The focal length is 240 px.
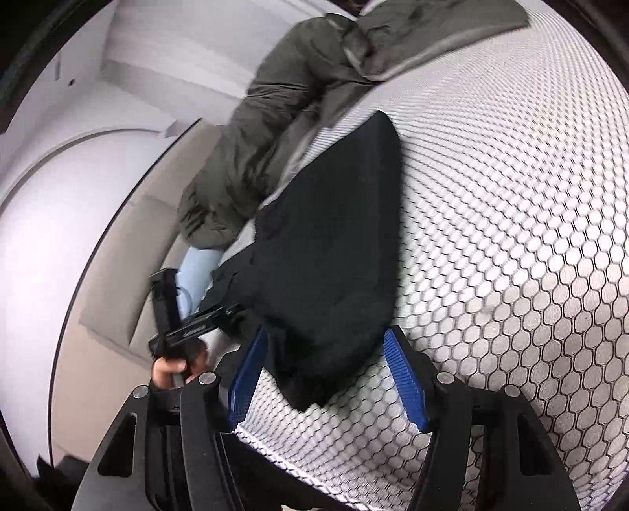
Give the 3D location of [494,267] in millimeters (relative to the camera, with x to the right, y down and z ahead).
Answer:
(96, 0, 107)

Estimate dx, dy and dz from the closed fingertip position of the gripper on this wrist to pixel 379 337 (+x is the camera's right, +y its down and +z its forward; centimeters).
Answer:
(3.4, 0.6, 0.7)

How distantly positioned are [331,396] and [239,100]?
69.76 inches

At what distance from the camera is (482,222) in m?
0.125

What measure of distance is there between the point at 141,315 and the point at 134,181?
32.65 inches

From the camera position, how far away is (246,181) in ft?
2.088

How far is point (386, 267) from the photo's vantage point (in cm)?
14.8

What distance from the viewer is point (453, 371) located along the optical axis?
9.8 cm

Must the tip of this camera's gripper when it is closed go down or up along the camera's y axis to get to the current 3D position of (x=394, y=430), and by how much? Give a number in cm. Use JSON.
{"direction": "down", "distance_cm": 5.2}

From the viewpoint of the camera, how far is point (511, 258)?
0.332 ft

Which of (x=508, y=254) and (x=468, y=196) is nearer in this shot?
(x=508, y=254)

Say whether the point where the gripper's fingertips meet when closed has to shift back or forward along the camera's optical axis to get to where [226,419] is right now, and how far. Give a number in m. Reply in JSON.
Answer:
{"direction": "back", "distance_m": 0.072}

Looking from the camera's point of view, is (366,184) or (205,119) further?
(205,119)

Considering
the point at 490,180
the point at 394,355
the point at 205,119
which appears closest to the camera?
the point at 394,355

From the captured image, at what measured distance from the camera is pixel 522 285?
90mm

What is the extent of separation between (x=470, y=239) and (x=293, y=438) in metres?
0.193

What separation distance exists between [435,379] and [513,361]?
0.158 feet

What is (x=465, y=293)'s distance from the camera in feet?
0.377

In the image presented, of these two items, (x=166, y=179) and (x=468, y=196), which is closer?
(x=468, y=196)

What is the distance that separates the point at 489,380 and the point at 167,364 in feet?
1.013

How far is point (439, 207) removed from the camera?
0.158 meters

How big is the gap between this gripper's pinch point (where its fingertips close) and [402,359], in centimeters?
5.2

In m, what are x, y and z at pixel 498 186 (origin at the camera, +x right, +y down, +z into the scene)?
(0.121, -0.055, 0.124)

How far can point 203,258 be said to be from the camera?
852 millimetres

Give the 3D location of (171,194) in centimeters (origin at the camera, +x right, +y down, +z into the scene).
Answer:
(-87.2, -42.1, 114.7)

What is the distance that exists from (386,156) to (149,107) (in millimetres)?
2004

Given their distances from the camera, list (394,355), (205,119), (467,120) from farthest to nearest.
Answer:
(205,119) > (467,120) > (394,355)
